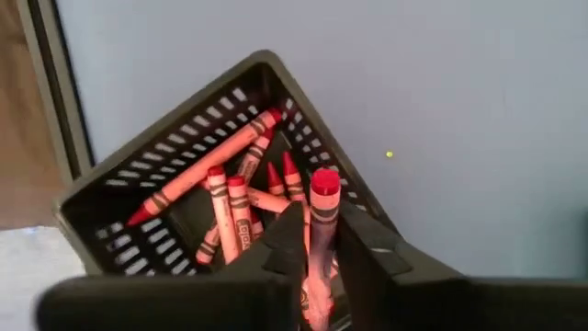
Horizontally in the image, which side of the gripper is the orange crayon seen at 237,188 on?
left
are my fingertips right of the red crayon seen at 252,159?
yes
